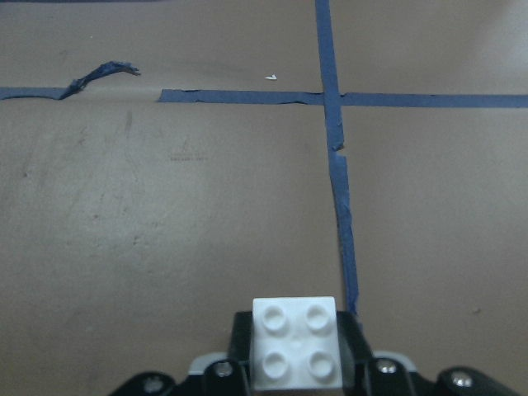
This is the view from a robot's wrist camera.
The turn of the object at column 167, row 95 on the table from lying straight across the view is 1°.
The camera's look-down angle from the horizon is 63°.
